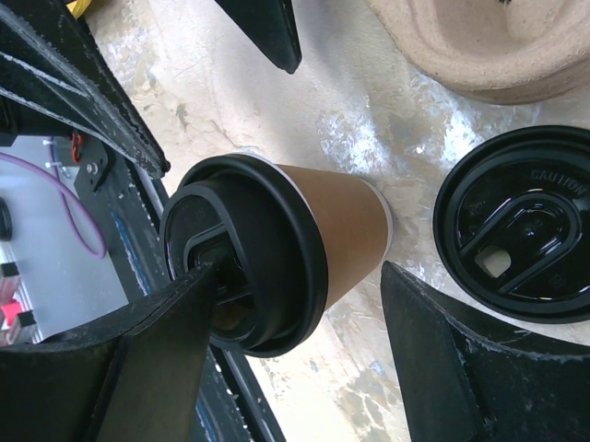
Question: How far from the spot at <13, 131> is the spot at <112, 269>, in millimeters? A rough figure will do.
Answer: 181

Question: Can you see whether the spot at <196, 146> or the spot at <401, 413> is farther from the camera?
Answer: spot at <196, 146>

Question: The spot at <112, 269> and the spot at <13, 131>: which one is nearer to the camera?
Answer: spot at <13, 131>

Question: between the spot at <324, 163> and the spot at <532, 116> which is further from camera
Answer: spot at <324, 163>

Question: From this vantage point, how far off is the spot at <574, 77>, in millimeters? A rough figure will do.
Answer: 96

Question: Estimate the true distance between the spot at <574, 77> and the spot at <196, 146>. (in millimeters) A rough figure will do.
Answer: 275

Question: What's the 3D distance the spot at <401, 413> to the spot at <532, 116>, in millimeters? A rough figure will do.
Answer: 185

